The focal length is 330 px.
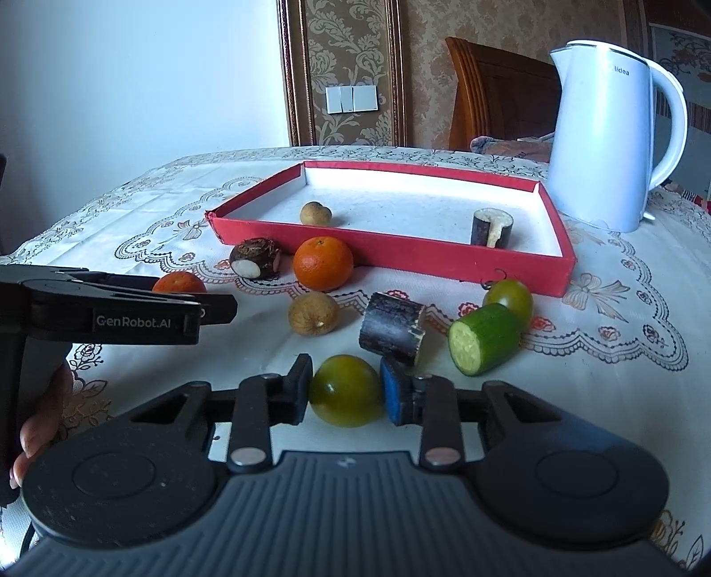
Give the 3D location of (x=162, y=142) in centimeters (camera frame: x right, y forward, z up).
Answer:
(-60.0, 90.5, 45.4)

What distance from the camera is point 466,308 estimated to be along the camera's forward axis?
0.214 meters

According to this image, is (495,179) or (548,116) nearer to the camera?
(495,179)

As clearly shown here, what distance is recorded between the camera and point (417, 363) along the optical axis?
17.8cm

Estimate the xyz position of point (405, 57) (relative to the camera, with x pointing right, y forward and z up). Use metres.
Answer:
(0.210, 0.951, 0.774)

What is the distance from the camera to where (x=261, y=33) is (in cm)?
77.8

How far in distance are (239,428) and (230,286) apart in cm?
20.5

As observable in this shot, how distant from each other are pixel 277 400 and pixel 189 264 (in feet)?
0.798

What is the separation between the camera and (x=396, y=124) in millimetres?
1058

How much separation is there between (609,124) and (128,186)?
90.6 centimetres

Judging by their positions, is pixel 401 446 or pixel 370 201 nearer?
pixel 401 446

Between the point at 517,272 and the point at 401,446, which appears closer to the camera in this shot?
the point at 401,446

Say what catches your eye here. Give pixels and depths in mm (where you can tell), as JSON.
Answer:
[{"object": "cucumber chunk", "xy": [482, 340], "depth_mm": 154}, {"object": "green tomato", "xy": [345, 391], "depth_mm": 118}, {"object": "white kettle", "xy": [613, 133]}]

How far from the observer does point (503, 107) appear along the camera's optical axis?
1.083m

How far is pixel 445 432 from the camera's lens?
0.064 m

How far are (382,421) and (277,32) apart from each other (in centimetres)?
104.9

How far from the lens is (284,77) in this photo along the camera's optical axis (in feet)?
2.778

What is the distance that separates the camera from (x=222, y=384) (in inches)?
6.79
